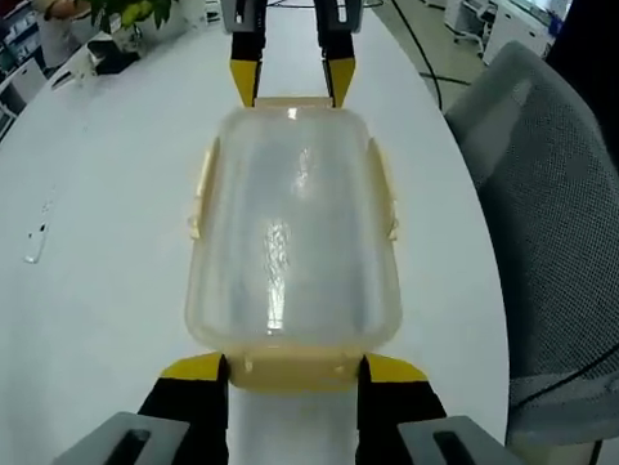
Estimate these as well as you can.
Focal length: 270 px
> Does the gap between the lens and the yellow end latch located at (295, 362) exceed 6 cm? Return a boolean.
true
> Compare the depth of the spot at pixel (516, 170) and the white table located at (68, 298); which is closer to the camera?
the white table located at (68, 298)
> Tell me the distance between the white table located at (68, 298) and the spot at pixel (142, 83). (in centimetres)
41.7 cm
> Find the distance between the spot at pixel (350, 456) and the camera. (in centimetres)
16.2 cm
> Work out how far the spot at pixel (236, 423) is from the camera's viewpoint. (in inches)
6.8 in
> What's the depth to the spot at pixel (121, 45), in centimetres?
46.6 cm
